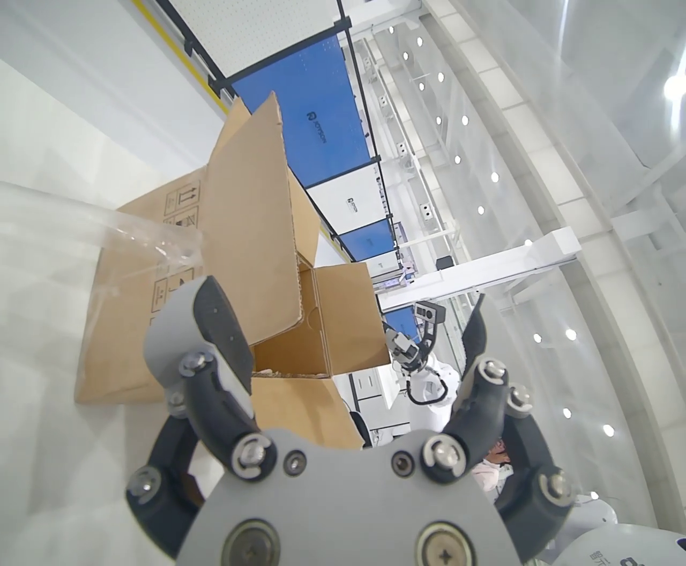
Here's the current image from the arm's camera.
1. Give the depth of the spot at pixel (509, 260) relative to the camera. [feet] No need to be exact.
approximately 16 feet
2. Assess if the spot at pixel (210, 80) is at a larger distance from the camera than the box @ (240, 214). Return a boolean.
true
3. Distance from camera to the spot at pixel (139, 312): does it exceed 1.3 feet? Return a boolean.
false
4. Verify: the spot at pixel (628, 283) has smaller depth from the camera than the spot at pixel (169, 198). Return a boolean.
false
5. What distance is the spot at pixel (372, 89) from the camera at? [feet] No need to be exact.
approximately 21 feet
6. how far apart the spot at pixel (509, 260) and the box @ (240, 214)
[feet] No need to be exact.
approximately 18 feet
